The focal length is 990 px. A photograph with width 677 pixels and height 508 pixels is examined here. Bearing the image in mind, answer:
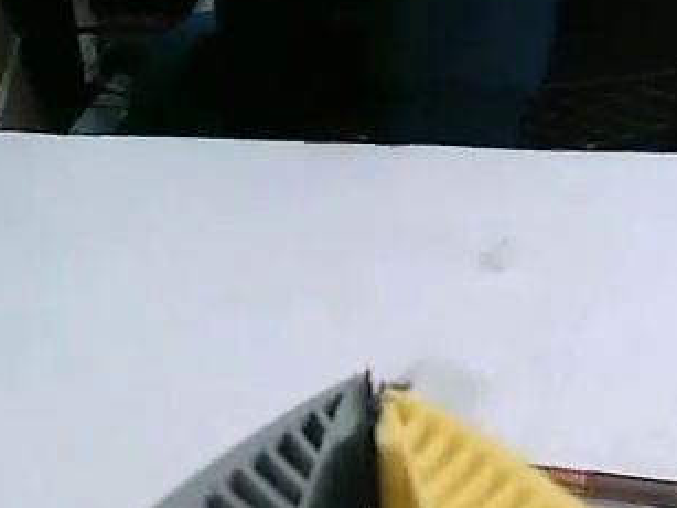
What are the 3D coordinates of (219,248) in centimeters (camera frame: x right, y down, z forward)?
(-5.2, -0.3, 44.6)

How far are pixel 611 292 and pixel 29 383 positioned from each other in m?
0.235

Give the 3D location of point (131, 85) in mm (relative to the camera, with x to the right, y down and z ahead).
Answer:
(-167, -138, 829)

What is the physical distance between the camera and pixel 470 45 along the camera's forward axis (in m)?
0.535

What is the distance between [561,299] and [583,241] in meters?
0.043

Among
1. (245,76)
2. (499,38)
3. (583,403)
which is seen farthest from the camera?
(245,76)

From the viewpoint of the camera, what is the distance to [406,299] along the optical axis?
0.419 meters

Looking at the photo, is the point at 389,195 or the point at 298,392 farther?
the point at 389,195

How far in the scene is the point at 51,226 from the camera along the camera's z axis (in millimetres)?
459

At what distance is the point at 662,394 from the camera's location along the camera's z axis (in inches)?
14.80

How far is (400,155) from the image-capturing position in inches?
19.79

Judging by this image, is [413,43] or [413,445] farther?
[413,43]

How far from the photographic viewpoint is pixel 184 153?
19.87 inches

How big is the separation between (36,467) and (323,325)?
11.6 cm

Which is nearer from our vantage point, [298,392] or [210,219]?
[298,392]

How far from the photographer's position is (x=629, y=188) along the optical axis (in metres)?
0.481

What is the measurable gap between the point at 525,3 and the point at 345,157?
132 mm

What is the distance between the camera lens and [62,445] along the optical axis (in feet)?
1.188

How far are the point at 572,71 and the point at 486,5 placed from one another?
186 mm

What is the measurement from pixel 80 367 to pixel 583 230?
0.741ft

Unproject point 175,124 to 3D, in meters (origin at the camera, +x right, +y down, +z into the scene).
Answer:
(-0.123, -0.098, 0.772)

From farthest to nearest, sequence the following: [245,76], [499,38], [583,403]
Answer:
[245,76], [499,38], [583,403]

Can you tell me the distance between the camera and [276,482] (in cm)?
10.4
